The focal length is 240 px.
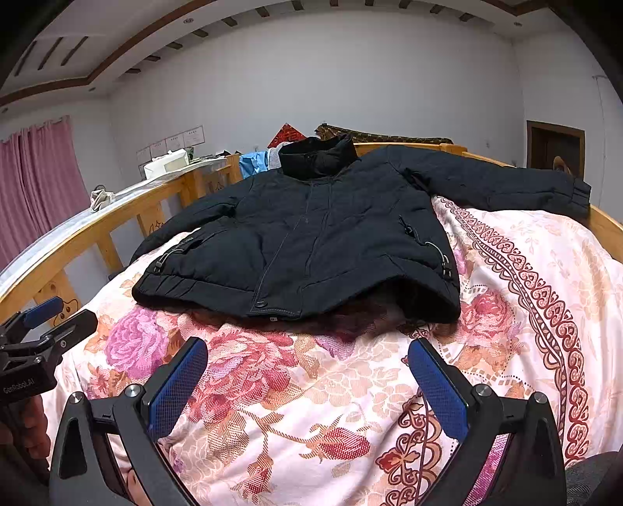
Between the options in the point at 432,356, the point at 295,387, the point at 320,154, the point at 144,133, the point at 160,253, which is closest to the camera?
the point at 432,356

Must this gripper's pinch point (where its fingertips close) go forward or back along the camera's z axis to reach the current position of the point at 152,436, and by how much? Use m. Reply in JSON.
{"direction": "back", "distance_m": 0.083}

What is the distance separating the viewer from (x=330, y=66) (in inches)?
64.51

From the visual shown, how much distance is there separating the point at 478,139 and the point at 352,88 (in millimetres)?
1390

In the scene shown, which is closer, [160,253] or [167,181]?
[160,253]

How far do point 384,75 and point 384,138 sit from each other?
2.176 ft

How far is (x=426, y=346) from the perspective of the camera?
0.093 meters

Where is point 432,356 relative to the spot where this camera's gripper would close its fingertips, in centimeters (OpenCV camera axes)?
(5.1, 0.1, -4.3)

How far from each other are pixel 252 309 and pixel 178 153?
1045 mm

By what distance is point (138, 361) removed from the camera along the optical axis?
0.650 feet

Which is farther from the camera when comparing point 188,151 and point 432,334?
point 188,151

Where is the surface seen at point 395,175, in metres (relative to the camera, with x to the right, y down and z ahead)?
(0.202, -0.217, 0.509)

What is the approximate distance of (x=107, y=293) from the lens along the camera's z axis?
0.986 feet

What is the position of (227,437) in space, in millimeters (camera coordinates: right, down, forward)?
(-61, 126, 136)

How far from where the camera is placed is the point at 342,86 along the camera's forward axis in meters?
1.740

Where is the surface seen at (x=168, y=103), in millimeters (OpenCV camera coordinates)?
(-1624, -1877, 1888)

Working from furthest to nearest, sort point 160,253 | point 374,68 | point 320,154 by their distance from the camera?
1. point 374,68
2. point 320,154
3. point 160,253

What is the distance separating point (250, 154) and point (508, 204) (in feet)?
3.959

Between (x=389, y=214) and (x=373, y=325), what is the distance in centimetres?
26.9

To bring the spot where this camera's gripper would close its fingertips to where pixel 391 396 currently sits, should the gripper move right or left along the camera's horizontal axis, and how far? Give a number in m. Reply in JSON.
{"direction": "right", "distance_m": 0.061}

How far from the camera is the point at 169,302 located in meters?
0.279

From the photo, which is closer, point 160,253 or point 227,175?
point 160,253

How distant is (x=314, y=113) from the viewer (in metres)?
1.916

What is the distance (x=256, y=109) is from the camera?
6.337ft

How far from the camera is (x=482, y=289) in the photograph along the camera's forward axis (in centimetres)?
23.7

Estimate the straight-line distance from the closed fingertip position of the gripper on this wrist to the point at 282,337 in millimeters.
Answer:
111

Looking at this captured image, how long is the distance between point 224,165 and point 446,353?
1.279 meters
